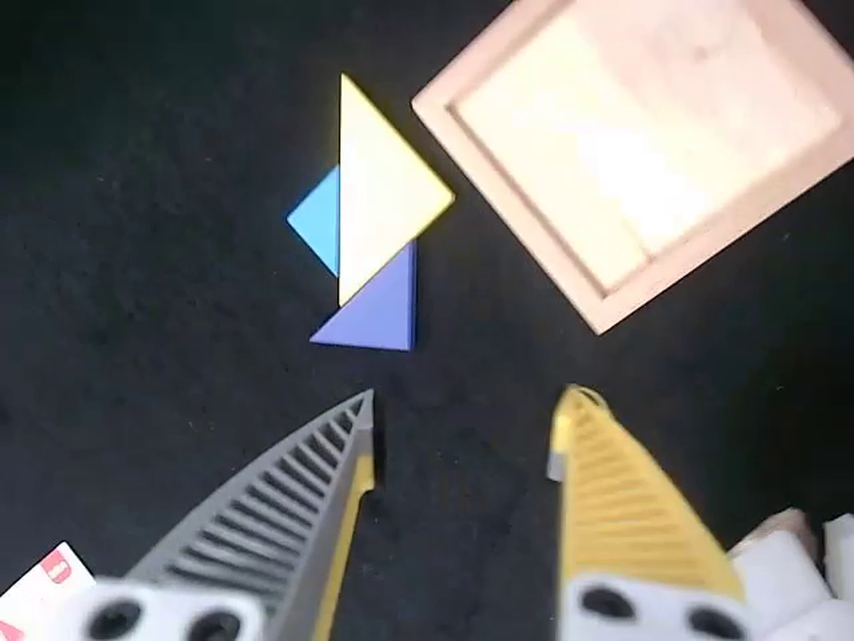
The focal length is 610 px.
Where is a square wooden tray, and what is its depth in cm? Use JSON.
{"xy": [633, 132], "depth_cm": 22.9}
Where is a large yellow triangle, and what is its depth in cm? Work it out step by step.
Position in the image: (392, 194)
Opposite edges: (340, 189), (448, 190)
Span in pixels = sqrt((448 - 340)**2 + (190 - 189)**2) = 108 px
Physical span ~ 4.8 cm
Depth = focal length * physical span / span in pixels = 610 * 4.8 / 108 = 27.1 cm
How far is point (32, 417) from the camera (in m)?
0.337
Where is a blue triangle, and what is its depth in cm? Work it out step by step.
Position in the image: (315, 217)
Opposite edges: (288, 221), (338, 221)
Span in pixels = 338 - 288 = 50 px
Physical span ~ 2.3 cm
Depth = focal length * physical span / span in pixels = 610 * 2.3 / 50 = 28.1 cm
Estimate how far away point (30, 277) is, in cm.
32.1
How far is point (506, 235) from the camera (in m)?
0.249
